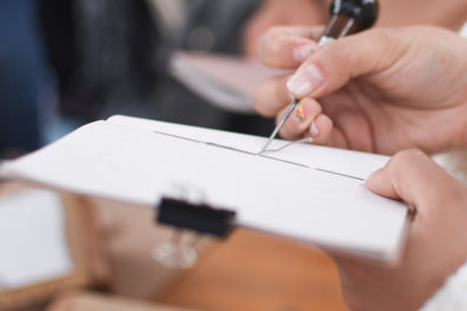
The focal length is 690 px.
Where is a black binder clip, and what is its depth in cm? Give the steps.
Location: (188, 222)
Opposite edges: (153, 255), (228, 210)
Size in the image = √((228 − 153)² + (255 − 210)²) = 87 px
True size ≈ 3.8 cm
Depth = focal length × true size / size in the image = 690 × 3.8 / 87 = 30.1 cm
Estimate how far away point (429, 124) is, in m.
0.44
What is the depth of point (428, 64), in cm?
41.5
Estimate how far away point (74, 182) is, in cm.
30.2
